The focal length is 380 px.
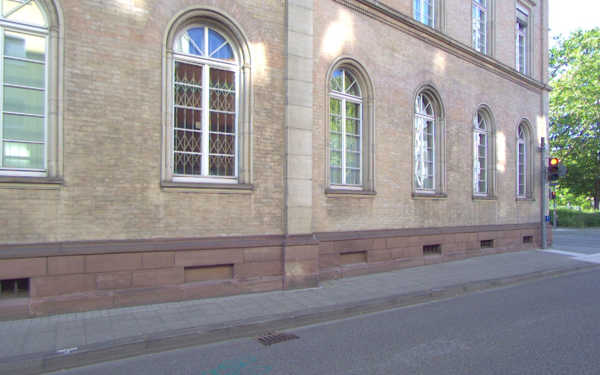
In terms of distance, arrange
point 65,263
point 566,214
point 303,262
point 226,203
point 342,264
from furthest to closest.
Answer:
point 566,214, point 342,264, point 303,262, point 226,203, point 65,263

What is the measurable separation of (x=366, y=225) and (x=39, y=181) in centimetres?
628

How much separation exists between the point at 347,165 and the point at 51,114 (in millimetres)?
5707

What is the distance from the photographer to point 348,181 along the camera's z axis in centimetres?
883

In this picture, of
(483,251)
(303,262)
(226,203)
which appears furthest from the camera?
(483,251)

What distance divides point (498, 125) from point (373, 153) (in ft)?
21.3

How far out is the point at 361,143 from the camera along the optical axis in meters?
8.90

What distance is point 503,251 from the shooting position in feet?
39.6

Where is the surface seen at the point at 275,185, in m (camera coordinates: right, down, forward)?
(-0.45, -0.04, 6.92)

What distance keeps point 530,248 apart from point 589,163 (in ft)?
98.8

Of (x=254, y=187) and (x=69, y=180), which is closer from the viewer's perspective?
(x=69, y=180)

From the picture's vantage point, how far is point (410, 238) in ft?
31.5

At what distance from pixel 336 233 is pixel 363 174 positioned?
5.38 ft

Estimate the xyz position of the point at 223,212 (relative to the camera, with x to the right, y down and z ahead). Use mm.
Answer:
(-1295, 415, 6371)

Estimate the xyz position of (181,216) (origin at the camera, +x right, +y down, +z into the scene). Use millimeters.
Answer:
(-1899, 452, 6021)

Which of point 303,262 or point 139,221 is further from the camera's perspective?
point 303,262

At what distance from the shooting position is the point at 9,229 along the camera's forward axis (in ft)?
16.1

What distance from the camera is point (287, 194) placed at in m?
6.94

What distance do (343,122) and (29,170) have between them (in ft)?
20.6

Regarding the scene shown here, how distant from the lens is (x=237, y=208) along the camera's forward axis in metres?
6.50

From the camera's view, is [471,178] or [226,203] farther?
[471,178]

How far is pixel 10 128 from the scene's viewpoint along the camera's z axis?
18.1 ft

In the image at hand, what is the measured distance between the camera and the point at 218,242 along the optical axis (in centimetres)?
622
